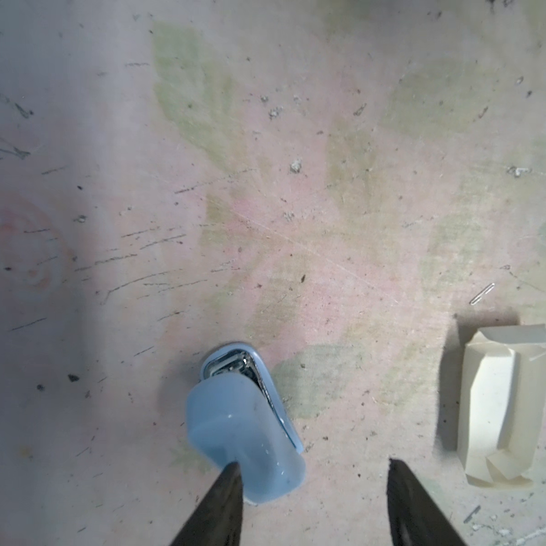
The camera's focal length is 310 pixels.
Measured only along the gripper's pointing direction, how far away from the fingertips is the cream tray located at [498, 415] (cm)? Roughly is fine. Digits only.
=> 5
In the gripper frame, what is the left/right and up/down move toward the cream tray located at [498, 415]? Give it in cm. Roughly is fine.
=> 9 to the right, then 3 down
